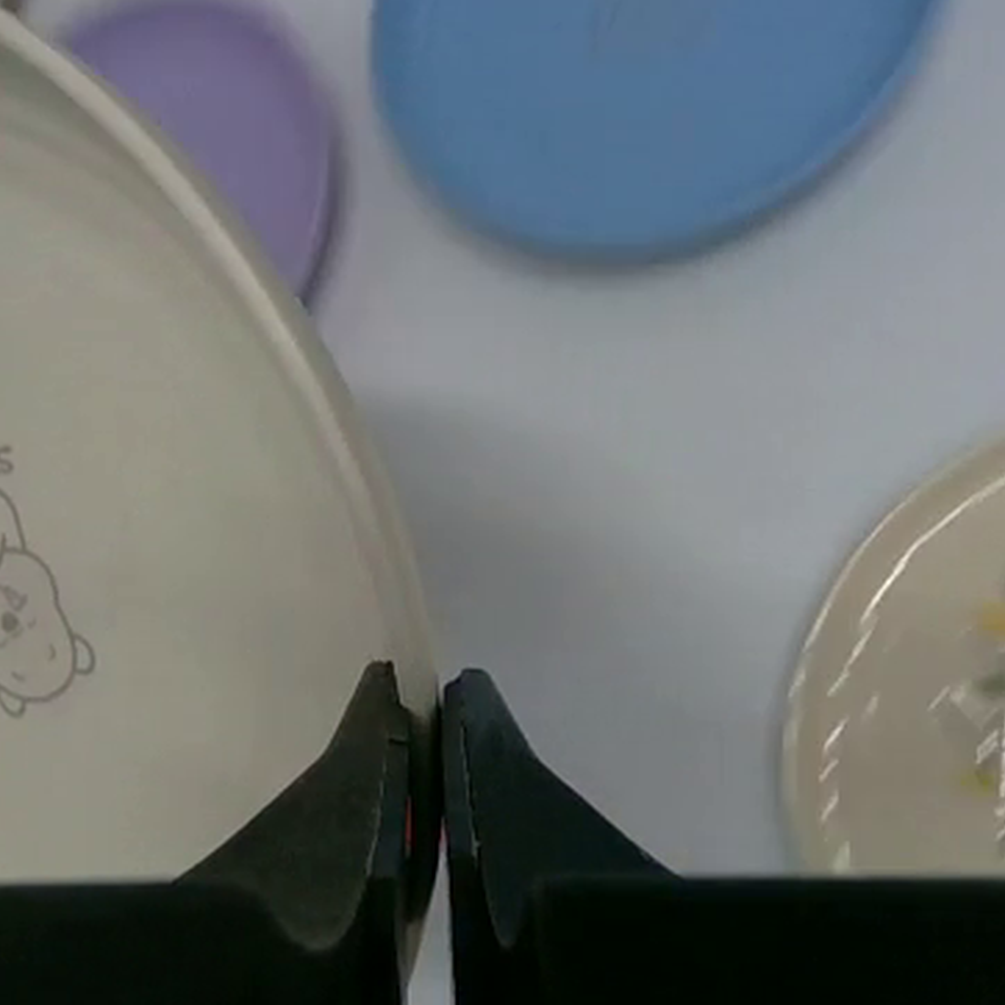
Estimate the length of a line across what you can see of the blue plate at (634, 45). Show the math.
Physical size: about 19.2 cm
Edge pixels: (373, 55), (914, 55)
Size in the image = 914 - 373 = 541 px
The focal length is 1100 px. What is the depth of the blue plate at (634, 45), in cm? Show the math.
Distance from the camera = focal length * physical size / size in the image = 1100 * 19.2 / 541 = 39.0 cm
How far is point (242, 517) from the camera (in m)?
0.158
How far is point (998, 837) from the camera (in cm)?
29.5
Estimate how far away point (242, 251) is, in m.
0.124
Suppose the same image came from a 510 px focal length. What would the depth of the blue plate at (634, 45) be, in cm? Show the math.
Distance from the camera = focal length * physical size / size in the image = 510 * 19.2 / 541 = 18.1 cm
